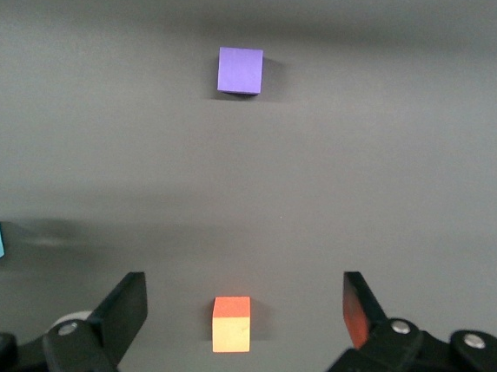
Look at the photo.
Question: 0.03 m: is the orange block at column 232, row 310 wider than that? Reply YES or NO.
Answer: YES

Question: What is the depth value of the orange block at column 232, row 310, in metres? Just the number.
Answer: 0.557

